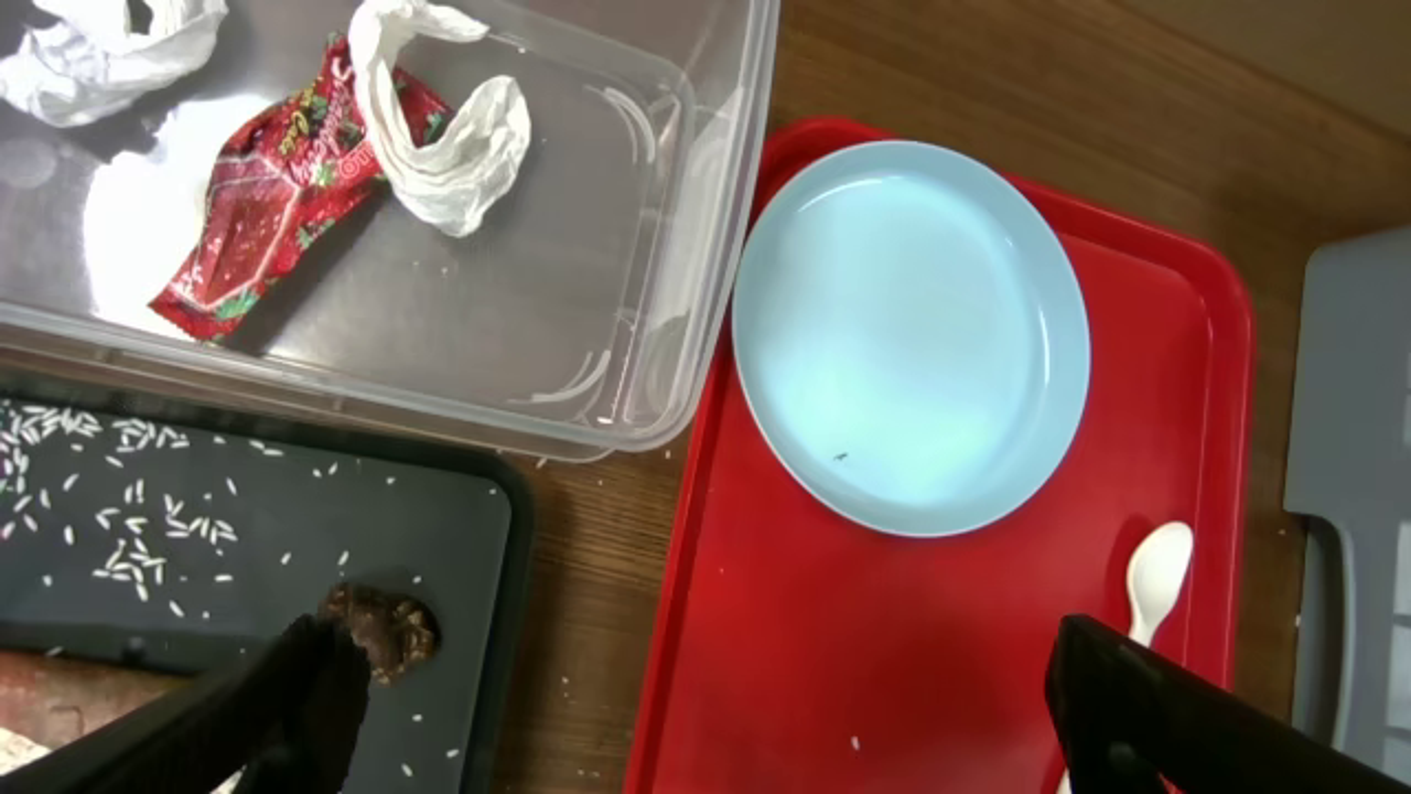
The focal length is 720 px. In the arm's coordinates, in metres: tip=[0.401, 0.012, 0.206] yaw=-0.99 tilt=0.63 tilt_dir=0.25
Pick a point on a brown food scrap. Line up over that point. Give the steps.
Brown food scrap: pixel (389, 620)
Spot straight below the gripper: (583, 546)
Offset right in the image ~ -0.072 m
Offset up in the image ~ -0.026 m
Image right, in the arm's axes = (cos(yaw), sin(yaw)) = (cos(-0.99), sin(-0.99)) = (0.549, -0.836)
Image up, in the arm's axes = (-sin(yaw), cos(yaw)) = (0.836, 0.549)
Move = offset right * image right + offset up * image up = -0.072 * (0.549, -0.836) + (-0.026) * (0.836, 0.549) = (-0.061, 0.046) m
Goal = tip + move = (0.401, 0.012) + (-0.061, 0.046) = (0.340, 0.058) m
Length of the move = sqrt((-0.061)**2 + 0.046**2) = 0.076 m
Lined up before moving (within 0.02 m)? 0.076 >= 0.02, so no
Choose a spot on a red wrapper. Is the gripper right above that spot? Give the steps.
Red wrapper: pixel (296, 173)
Spot straight below the gripper: (583, 546)
Offset right in the image ~ -0.115 m
Offset up in the image ~ 0.142 m
Image right, in the arm's axes = (cos(yaw), sin(yaw)) = (cos(-0.99), sin(-0.99)) = (0.549, -0.836)
Image up, in the arm's axes = (-sin(yaw), cos(yaw)) = (0.836, 0.549)
Move = offset right * image right + offset up * image up = -0.115 * (0.549, -0.836) + 0.142 * (0.836, 0.549) = (0.056, 0.174) m
Goal = tip + move = (0.401, 0.012) + (0.056, 0.174) = (0.457, 0.186) m
Length of the move = sqrt(0.056**2 + 0.174**2) = 0.183 m
Lined up (within 0.02 m)? 0.183 >= 0.02, so no
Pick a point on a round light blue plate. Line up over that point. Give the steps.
Round light blue plate: pixel (913, 318)
Spot straight below the gripper: (583, 546)
Offset right in the image ~ 0.156 m
Offset up in the image ~ 0.108 m
Image right, in the arm's axes = (cos(yaw), sin(yaw)) = (cos(-0.99), sin(-0.99)) = (0.549, -0.836)
Image up, in the arm's axes = (-sin(yaw), cos(yaw)) = (0.836, 0.549)
Move = offset right * image right + offset up * image up = 0.156 * (0.549, -0.836) + 0.108 * (0.836, 0.549) = (0.176, -0.071) m
Goal = tip + move = (0.401, 0.012) + (0.176, -0.071) = (0.577, -0.059) m
Length of the move = sqrt(0.176**2 + (-0.071)**2) = 0.190 m
Lined up before moving (within 0.02 m)? 0.190 >= 0.02, so no
